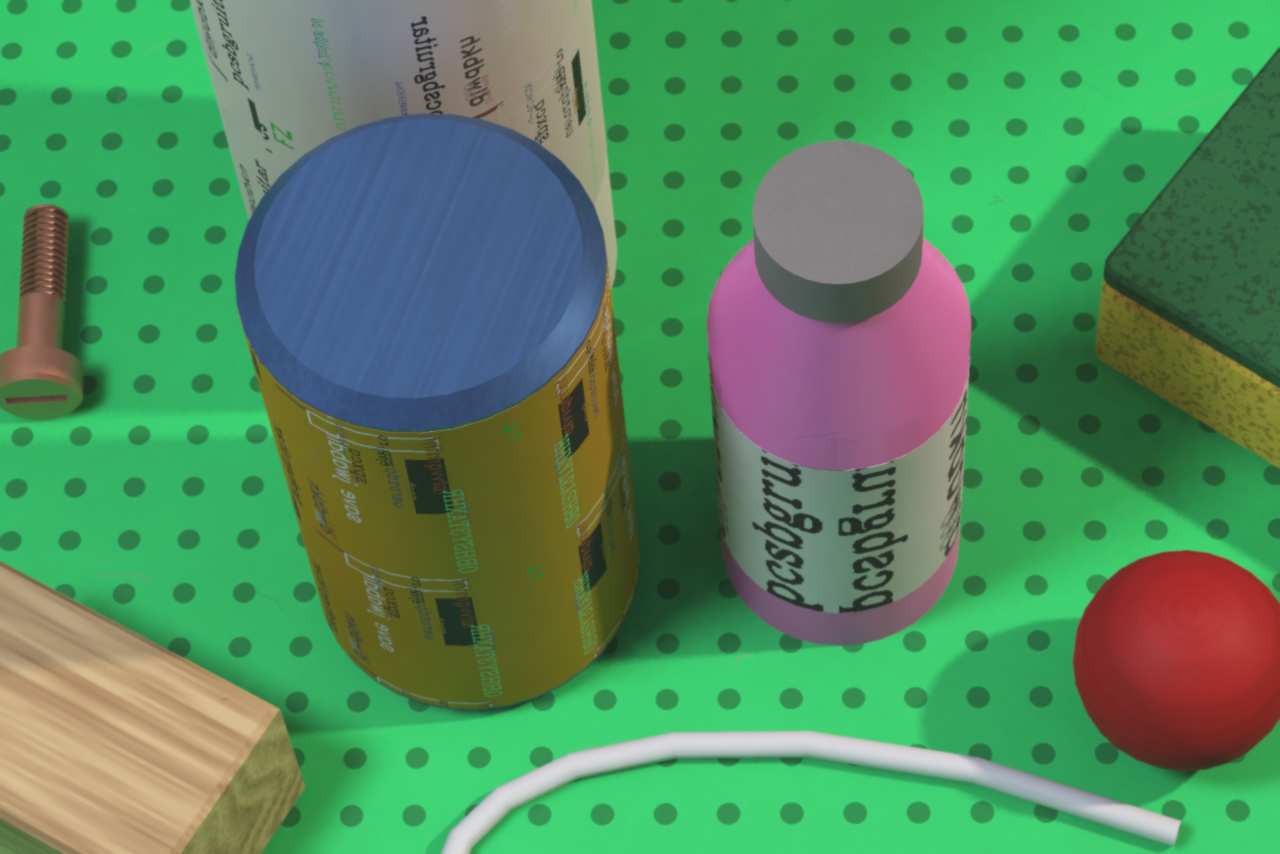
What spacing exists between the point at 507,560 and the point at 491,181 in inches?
2.90

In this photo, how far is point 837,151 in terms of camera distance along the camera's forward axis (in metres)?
0.639

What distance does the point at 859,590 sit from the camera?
0.707 m

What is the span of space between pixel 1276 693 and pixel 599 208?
170 millimetres

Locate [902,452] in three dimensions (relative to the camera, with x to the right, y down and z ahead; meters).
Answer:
(0.048, 0.005, 0.664)

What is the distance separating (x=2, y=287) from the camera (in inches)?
30.73

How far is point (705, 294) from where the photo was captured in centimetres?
77.1

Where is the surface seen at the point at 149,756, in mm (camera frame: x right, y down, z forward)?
(-92, 62, 680)

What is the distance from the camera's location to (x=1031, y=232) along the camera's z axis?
774 mm

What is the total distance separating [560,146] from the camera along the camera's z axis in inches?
27.65

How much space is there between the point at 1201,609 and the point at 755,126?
17.0cm

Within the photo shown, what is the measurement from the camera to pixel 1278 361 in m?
0.713

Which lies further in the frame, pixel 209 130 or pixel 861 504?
pixel 209 130

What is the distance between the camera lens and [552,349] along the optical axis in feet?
2.051

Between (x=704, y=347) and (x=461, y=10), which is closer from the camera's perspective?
(x=461, y=10)

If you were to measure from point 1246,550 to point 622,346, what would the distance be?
138mm

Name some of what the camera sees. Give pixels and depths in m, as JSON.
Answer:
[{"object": "ball", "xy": [1181, 660], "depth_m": 0.678}, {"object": "can", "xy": [446, 404], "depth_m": 0.620}]

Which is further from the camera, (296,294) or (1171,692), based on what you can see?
(1171,692)
